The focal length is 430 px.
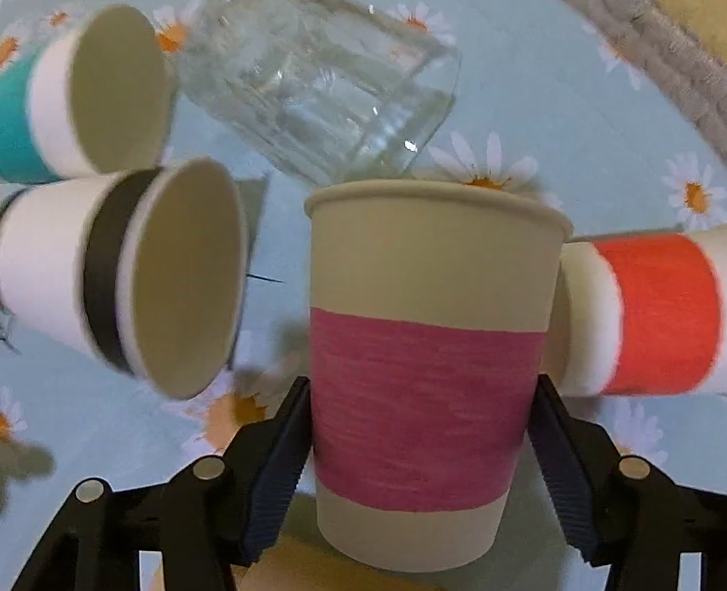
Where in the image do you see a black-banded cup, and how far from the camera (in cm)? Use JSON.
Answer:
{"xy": [122, 276], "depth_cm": 9.3}

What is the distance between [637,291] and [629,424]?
0.083 metres

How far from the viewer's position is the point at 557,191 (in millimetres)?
175

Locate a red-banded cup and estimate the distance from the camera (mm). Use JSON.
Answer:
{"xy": [661, 325], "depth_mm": 109}

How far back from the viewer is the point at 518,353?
3.53 inches

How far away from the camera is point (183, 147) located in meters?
0.173

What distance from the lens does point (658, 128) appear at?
0.185m

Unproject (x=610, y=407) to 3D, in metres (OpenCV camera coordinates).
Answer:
(0.106, 0.050, 0.160)

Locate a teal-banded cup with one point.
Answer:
(60, 110)

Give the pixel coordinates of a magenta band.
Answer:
(423, 388)

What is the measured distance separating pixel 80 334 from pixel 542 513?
181 mm

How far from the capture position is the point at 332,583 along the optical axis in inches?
4.20

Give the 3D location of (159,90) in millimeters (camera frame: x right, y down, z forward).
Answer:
(-96, -91, 164)

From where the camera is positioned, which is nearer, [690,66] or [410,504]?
[410,504]

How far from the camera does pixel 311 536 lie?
0.151 m

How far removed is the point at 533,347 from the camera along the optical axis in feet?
0.305

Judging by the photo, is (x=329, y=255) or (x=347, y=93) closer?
(x=329, y=255)

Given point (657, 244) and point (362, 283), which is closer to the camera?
point (362, 283)

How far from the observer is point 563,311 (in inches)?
4.63

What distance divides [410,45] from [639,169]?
0.133 metres

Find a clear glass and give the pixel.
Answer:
(319, 82)

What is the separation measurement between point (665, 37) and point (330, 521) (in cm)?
56.5
